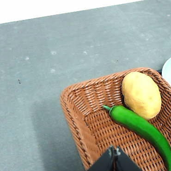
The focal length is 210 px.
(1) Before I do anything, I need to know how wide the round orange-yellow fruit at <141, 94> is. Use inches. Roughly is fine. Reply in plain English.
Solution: The real-world width of the round orange-yellow fruit at <141, 94> is close to 3 inches.
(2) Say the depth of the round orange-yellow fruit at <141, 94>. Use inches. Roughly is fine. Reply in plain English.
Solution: The round orange-yellow fruit at <141, 94> sits 14 inches from the camera.
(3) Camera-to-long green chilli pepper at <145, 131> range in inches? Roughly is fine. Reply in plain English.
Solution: Looking through the camera, the long green chilli pepper at <145, 131> is about 14 inches away.
